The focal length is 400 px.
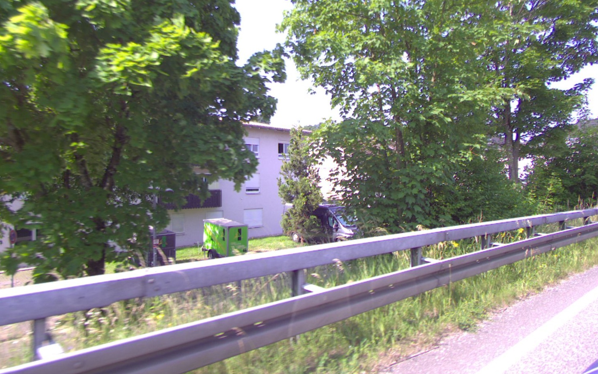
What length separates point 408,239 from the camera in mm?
9571

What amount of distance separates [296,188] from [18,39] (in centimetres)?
2113

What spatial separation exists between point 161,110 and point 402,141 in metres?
5.15

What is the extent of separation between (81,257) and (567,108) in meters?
23.9

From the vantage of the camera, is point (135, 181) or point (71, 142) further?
point (71, 142)

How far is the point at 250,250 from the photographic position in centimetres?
2434

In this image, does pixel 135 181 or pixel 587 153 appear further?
pixel 587 153

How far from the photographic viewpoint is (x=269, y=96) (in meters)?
6.23

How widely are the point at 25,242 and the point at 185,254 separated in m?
18.4

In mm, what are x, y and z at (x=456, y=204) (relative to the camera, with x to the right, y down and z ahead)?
(3394, 358, 8924)

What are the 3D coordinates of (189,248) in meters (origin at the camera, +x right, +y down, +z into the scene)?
(-6.74, 3.64, 24.20)

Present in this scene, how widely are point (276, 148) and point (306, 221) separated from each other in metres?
10.9

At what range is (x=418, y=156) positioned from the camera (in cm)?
856

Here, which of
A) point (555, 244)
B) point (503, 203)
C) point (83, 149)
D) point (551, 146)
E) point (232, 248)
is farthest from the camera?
point (232, 248)

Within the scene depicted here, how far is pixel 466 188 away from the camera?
9.19 meters

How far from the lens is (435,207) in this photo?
8.99 meters

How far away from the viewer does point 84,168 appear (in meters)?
5.43

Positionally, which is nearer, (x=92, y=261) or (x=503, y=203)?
(x=503, y=203)

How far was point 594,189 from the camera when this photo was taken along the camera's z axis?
18.6 metres

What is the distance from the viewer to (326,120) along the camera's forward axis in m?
9.83

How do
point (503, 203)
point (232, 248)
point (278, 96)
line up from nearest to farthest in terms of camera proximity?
point (278, 96) → point (503, 203) → point (232, 248)

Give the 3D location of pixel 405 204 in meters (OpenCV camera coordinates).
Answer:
(2.08, 0.32, 8.06)

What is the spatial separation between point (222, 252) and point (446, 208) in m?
13.9
